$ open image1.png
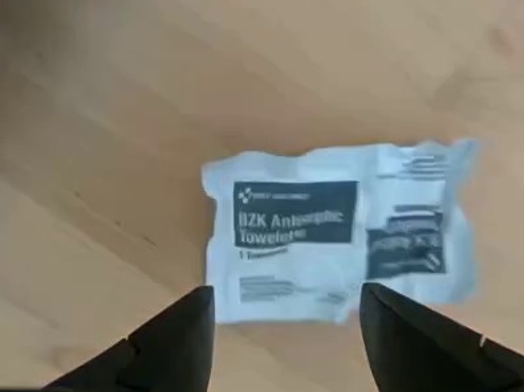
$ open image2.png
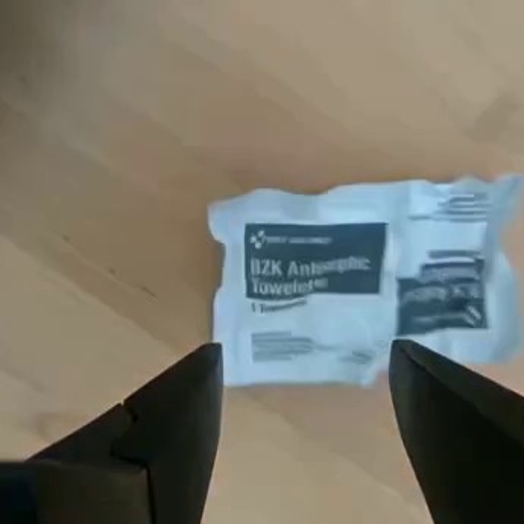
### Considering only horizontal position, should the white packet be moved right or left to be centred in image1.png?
Left

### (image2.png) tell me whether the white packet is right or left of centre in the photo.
Right

